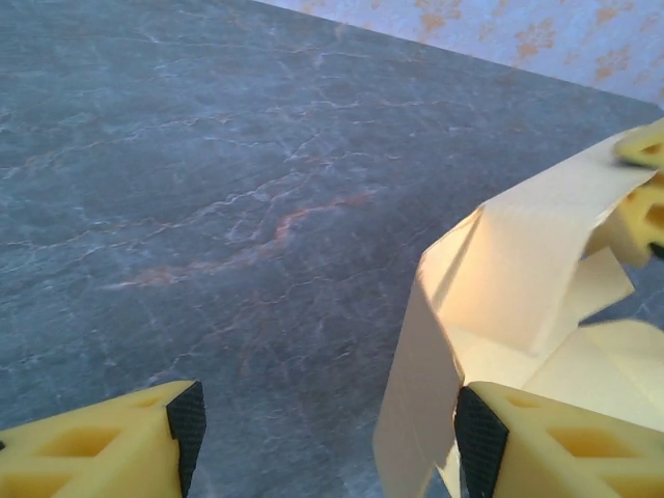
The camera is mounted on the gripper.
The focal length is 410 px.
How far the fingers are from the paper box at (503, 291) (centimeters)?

Roughly 7.1 cm.

